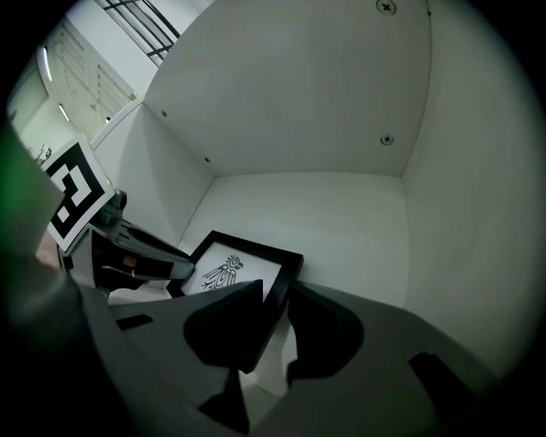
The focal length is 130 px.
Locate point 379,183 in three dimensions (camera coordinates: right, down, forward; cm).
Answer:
(13.5, -4.5, 13.9)

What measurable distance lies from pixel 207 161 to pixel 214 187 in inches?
2.44

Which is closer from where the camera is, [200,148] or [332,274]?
[332,274]

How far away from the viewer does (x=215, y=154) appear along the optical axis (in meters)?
0.230

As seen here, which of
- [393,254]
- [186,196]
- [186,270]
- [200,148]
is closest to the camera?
[393,254]

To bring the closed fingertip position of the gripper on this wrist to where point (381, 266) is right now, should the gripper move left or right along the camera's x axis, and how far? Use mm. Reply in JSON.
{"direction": "right", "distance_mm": 112}

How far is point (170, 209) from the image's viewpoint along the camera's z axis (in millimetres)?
226

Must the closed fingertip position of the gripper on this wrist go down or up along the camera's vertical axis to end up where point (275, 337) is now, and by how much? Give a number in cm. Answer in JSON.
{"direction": "down", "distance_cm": 7.2}

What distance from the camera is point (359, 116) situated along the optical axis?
3.84 inches

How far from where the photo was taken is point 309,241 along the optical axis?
145 millimetres

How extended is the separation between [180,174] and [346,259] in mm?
331

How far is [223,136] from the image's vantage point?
0.181 m

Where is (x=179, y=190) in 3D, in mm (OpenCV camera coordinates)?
(-209, -59, 239)

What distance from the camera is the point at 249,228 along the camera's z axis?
188 millimetres

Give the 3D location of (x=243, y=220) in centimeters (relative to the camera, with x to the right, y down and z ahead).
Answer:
(-5.1, 0.4, 20.0)

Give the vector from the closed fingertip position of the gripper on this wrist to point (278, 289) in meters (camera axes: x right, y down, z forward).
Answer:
(0.010, 0.014, 0.004)

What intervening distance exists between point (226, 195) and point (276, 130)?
16.0cm

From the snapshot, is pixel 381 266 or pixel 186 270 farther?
pixel 186 270

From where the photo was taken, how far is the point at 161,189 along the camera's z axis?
0.670ft

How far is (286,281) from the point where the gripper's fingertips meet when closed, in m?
0.019

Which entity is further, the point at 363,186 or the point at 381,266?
the point at 363,186

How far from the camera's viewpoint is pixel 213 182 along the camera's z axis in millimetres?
304

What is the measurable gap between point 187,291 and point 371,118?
282 mm

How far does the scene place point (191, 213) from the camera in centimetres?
27.1

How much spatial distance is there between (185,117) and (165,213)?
18.7 cm

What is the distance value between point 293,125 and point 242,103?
0.226 feet

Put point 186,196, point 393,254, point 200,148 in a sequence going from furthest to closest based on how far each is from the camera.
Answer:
point 186,196, point 200,148, point 393,254
